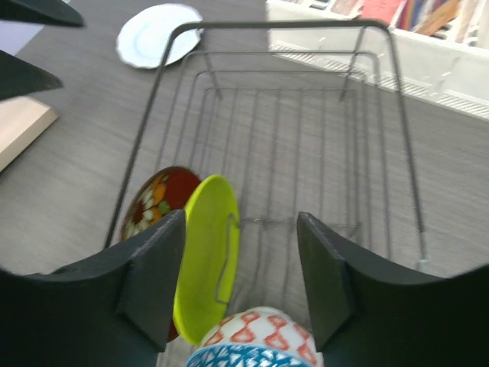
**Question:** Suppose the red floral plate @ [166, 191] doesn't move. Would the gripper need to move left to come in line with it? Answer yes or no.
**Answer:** Yes.

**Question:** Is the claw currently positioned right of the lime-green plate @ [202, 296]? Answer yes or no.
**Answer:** Yes.

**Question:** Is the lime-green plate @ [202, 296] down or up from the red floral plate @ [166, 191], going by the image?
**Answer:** Down.

